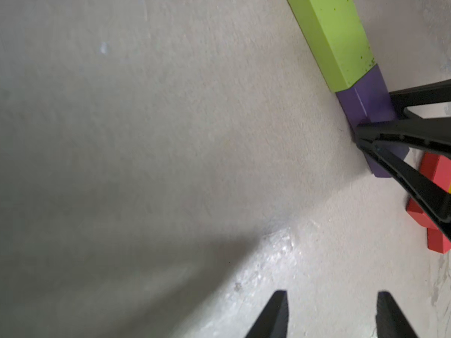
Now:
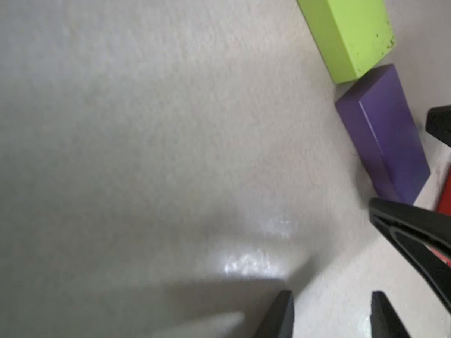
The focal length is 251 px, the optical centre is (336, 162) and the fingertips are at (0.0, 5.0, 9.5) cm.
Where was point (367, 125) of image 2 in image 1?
[360, 104]
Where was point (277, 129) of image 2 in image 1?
[281, 106]
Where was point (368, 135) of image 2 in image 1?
[359, 110]
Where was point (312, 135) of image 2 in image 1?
[307, 113]
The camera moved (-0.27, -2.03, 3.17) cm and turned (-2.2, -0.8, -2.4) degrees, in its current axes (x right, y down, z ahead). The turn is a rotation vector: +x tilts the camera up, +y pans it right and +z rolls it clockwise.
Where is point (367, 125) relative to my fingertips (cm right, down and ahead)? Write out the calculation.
Match in image 1: (360, 104)
Lens distortion: small, but non-square pixels can throw off triangulation
Depth by eye ≈ 10.4 cm
Right of the camera = (x − centre x) × depth ÷ focal length = (367 − 336) × 10.4 ÷ 251 = 1.3 cm
Down from the camera = (y − centre y) × depth ÷ focal length = (125 − 162) × 10.4 ÷ 251 = -1.5 cm
Offset = (right, down, depth) − fingertips = (1.3, -1.5, 10.4) − (0.0, 5.0, 9.5) = (1.3, -6.5, 0.9) cm
Between the fingers? no
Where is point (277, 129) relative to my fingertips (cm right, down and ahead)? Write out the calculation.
Match in image 1: (281, 106)
Lens distortion: small
Without the rotation = (281, 106) rotated by (2.2, 0.8, 2.4) degrees = (287, 94)
Parallax in y = 94 − 129 = -35 px
Pixels from centre = 94 − 162 = -68 px
Depth = (focal length × move down − pixels from centre × move ahead) ÷ parallax = (251 × (-2.03) − (-68) × 3.17) ÷ (-35) = (-509.53 − (-215.56)) ÷ (-35) = -293.97 ÷ (-35) = 8.4 cm
Right of the camera = (x − centre x) × depth ÷ focal length = (277 − 336) × 8.4 ÷ 251 = -2.0 cm
Down from the camera = (y − centre y) × depth ÷ focal length = (129 − 162) × 8.4 ÷ 251 = -1.1 cm
Offset = (right, down, depth) − fingertips = (-2.0, -1.1, 8.4) − (0.0, 5.0, 9.5) = (-2.0, -6.1, -1.1) cm
Between the fingers? no
